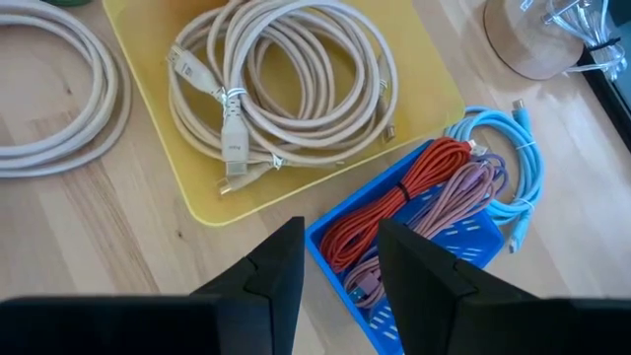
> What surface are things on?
They are on a light wood-grain surface.
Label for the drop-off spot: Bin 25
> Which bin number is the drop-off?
The drop-off is bin 25.
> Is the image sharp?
It is a little soft, but the main objects are clear enough to make out.
> Need depth of pixel <277, 210> from the camera. A rough figure will do. Answer in a sentence.
I'd say 11 inches.
> Estimate the distance that separates pixel <277, 210> and the blue basket at <463, 246>. A rough figure will do. Tell me briefly.
Around 7 inches, point to point.
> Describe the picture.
Two dark gripper fingers reach over a blue basket of red and pinkish cables, with a yellow tray of white cables, a light blue cable and another coiled pale cable nearby on a wooden surface.
> Would you say pixel <589, 208> is behind pixel <315, 286>, depth-wise, from the camera's view? True or false?
True.
> Depth to the blue basket at <463, 246>, please. A rough figure will do. Tell me briefly.
About 12 inches from the camera.
